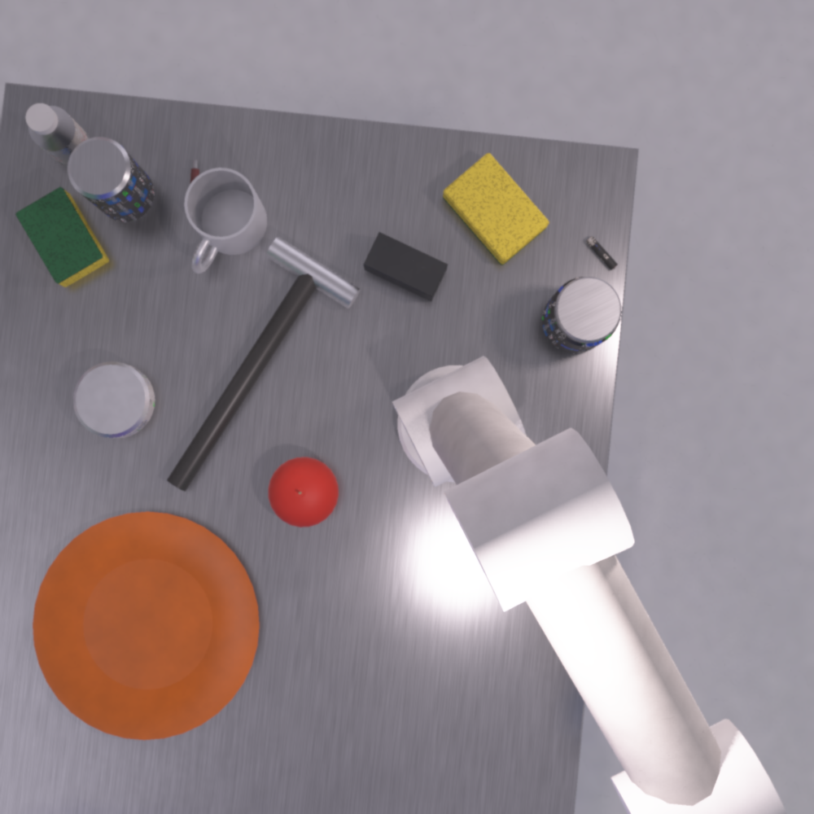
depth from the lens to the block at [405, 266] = 1.27 metres
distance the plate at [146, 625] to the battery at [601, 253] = 0.66 metres
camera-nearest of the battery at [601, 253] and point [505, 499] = point [505, 499]
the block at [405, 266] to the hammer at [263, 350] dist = 0.18 metres
